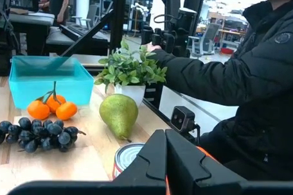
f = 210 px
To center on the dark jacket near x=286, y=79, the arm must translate right.
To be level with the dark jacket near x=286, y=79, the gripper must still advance 32.0 cm.
